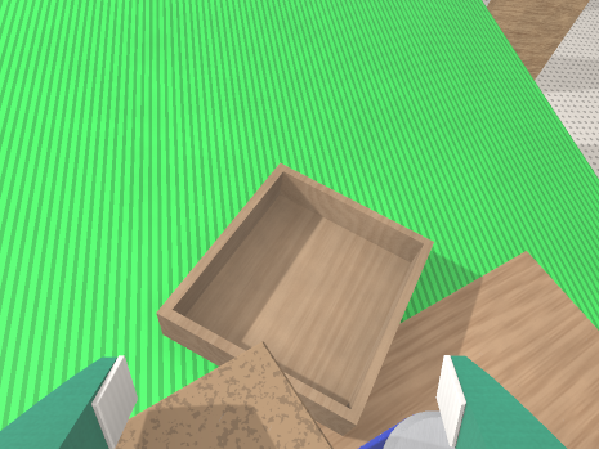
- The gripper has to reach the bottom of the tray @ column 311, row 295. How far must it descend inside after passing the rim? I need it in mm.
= 33
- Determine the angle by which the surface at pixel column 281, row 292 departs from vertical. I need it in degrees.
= 90
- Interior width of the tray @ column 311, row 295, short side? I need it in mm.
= 142
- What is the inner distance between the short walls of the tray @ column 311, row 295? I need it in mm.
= 160
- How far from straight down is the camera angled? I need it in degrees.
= 37
